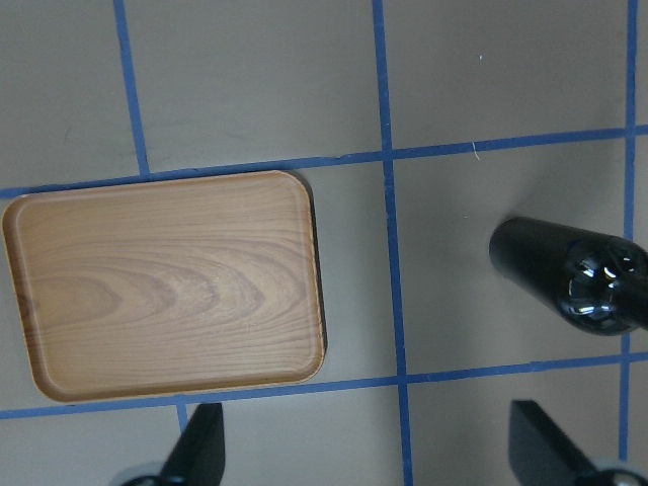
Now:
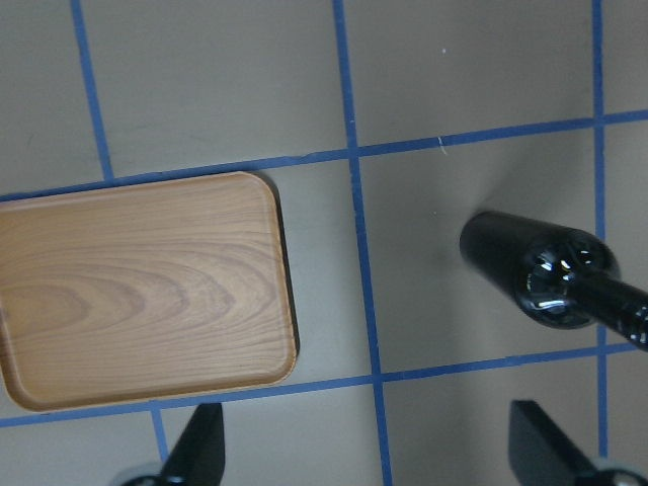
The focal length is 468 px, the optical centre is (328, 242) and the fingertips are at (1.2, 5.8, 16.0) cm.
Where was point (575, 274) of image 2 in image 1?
[620, 282]
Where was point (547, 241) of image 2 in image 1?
[588, 248]
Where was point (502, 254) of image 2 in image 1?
[541, 260]
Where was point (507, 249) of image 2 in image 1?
[545, 255]
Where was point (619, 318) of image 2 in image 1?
out of view
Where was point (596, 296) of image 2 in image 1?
[641, 303]
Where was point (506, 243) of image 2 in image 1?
[543, 249]
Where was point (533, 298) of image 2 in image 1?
[573, 303]
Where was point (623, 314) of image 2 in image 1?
out of view
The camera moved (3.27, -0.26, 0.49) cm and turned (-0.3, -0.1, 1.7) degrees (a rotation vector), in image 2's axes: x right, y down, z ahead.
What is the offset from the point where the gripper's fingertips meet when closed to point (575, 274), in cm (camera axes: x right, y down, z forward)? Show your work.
In image 1: (620, 282)
Lens distortion: small
With the camera's turn undone = (620, 282) rotated by (0.3, 0.1, -1.7) degrees = (622, 271)
Shift in x = 622 − 575 = 47 px
Pixels from centre = 622 − 328 = 294 px
Depth = (focal length × move right − pixels from centre × move ahead) ÷ shift = (468 × 3.27 − 294 × 0.49) ÷ 47 = (1530.36 − 144.06) ÷ 47 = 1386.3 ÷ 47 = 29.5 cm
Right of the camera = (x − centre x) × depth ÷ focal length = (575 − 328) × 29.5 ÷ 468 = 15.6 cm
Down from the camera = (y − centre y) × depth ÷ focal length = (274 − 242) × 29.5 ÷ 468 = 2.0 cm
Offset = (right, down, depth) − fingertips = (15.6, 2.0, 29.5) − (1.2, 5.8, 16.0) = (14.4, -3.8, 13.5) cm
Between the fingers? no
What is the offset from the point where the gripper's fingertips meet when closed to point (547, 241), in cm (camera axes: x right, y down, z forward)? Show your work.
In image 1: (588, 248)
Lens distortion: small
With the camera's turn undone = (588, 248) rotated by (0.3, 0.1, -1.7) degrees = (589, 238)
Shift in x = 589 − 547 = 42 px
Pixels from centre = 589 − 328 = 261 px
Depth = (focal length × move right − pixels from centre × move ahead) ÷ shift = (468 × 3.27 − 261 × 0.49) ÷ 42 = (1530.36 − 127.89) ÷ 42 = 1402.47 ÷ 42 = 33.4 cm
Right of the camera = (x − centre x) × depth ÷ focal length = (547 − 328) × 33.4 ÷ 468 = 15.6 cm
Down from the camera = (y − centre y) × depth ÷ focal length = (241 − 242) × 33.4 ÷ 468 = -0.1 cm
Offset = (right, down, depth) − fingertips = (15.6, -0.1, 33.4) − (1.2, 5.8, 16.0) = (14.4, -5.9, 17.4) cm
Between the fingers? no
